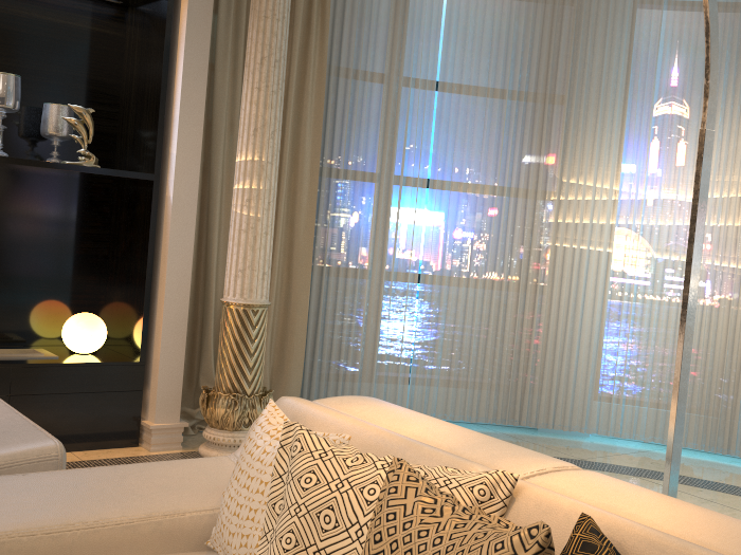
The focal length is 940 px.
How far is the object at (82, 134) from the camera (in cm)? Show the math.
Endpoints: (78, 105), (83, 165)
Physical span ≈ 29.9 cm
Span in the image = √((83 − 78)² + (165 − 105)²) = 60 px
Distance from the camera = focal length × physical span ÷ span in the image = 940 × 29.9 ÷ 60 = 468.4 cm
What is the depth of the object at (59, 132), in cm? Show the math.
Endpoints: (59, 103), (52, 161)
Physical span ≈ 29.9 cm
Span in the image = √((59 − 52)² + (161 − 103)²) = 58 px
Distance from the camera = focal length × physical span ÷ span in the image = 940 × 29.9 ÷ 58 = 484.6 cm
